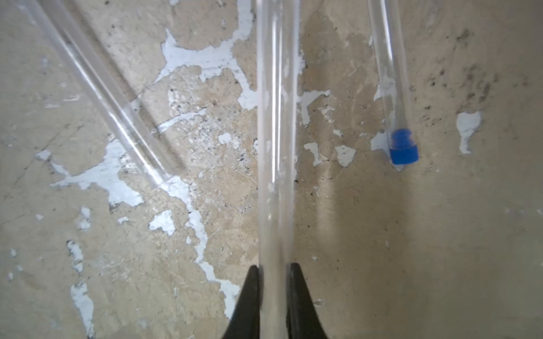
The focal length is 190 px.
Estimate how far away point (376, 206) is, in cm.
14.3
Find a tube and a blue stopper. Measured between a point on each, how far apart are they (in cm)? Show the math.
Tube: pixel (387, 37), depth ~ 12.2 cm
Blue stopper: pixel (404, 151), depth ~ 12.4 cm
Gap across the image ~ 6.9 cm
Depth gap = 12.4 - 12.2 = 0.2 cm
Straight-line distance = sqrt(gap across the image**2 + depth gap**2) = sqrt(6.9**2 + 0.2**2) = 6.9 cm
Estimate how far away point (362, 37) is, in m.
0.119
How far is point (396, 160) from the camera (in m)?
0.127
